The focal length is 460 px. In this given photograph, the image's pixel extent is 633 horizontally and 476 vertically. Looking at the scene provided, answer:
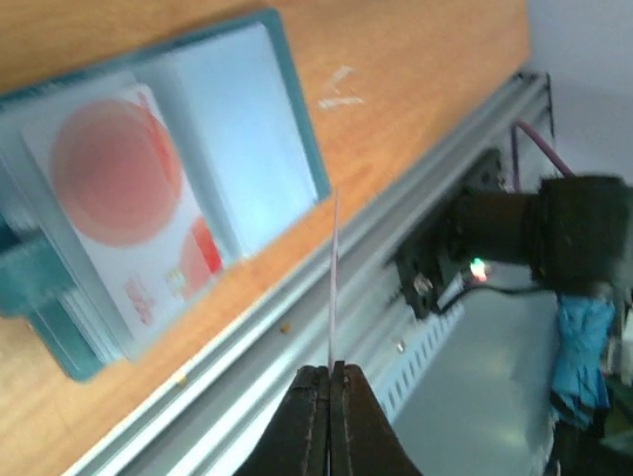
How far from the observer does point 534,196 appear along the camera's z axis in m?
0.349

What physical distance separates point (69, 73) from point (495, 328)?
1.560ft

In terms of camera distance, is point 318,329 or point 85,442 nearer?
point 85,442

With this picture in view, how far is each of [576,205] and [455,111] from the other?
0.137 meters

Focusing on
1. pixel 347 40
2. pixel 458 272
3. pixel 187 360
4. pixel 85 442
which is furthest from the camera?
pixel 458 272

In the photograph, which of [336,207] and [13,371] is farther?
[336,207]

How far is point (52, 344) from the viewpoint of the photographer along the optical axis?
16.7 cm

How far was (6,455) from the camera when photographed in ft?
0.536

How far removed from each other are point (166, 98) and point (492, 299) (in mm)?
418

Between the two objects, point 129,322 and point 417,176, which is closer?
point 129,322

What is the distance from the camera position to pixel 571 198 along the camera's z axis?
31.1 cm

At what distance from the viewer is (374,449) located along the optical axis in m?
0.061

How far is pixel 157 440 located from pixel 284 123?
6.49 inches

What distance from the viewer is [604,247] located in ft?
0.973

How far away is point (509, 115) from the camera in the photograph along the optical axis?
48.9 cm

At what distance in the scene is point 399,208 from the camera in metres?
0.348

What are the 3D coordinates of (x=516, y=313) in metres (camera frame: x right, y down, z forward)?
(0.244, 0.092, 0.557)

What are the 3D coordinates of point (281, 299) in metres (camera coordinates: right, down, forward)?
(-0.021, 0.036, 0.273)

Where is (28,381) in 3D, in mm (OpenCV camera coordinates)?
(-103, 51, 166)

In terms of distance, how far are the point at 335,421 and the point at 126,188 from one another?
5.25 inches

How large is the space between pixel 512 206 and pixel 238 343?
9.22 inches

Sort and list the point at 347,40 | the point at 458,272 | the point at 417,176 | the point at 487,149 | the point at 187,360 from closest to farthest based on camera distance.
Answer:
1. the point at 187,360
2. the point at 347,40
3. the point at 417,176
4. the point at 458,272
5. the point at 487,149

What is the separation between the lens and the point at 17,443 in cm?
16.5
